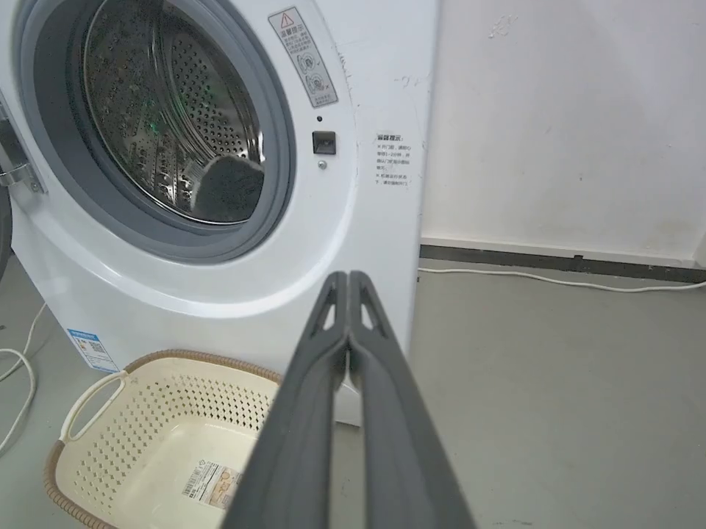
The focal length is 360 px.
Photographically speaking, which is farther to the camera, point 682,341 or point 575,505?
point 682,341

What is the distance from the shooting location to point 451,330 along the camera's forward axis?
792mm

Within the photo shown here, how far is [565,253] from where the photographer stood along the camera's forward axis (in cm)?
90.0

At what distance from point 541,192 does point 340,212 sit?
65.9cm

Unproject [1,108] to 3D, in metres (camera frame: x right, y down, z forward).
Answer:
(-0.423, -0.188, 0.398)

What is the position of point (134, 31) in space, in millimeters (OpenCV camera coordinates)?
(-266, -286, 416)

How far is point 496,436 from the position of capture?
60.0 centimetres

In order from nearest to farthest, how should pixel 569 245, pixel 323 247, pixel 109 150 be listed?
pixel 323 247
pixel 109 150
pixel 569 245

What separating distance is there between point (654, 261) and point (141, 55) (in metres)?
1.107

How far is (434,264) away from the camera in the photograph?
3.225ft

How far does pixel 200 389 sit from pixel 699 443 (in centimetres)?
81.6

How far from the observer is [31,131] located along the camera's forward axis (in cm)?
41.3

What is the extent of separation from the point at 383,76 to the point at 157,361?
0.526 metres

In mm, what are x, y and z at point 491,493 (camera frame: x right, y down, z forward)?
(204, 336, 528)

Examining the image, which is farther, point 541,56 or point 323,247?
point 541,56

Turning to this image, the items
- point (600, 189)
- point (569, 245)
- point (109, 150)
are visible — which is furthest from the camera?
point (569, 245)

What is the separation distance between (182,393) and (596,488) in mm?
659

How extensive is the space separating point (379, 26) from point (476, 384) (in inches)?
24.24

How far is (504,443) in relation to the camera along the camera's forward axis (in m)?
0.590

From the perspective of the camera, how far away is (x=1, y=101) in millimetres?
394

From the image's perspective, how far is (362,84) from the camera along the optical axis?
0.959ft

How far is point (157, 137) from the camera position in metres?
0.525

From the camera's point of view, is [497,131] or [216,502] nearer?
[216,502]
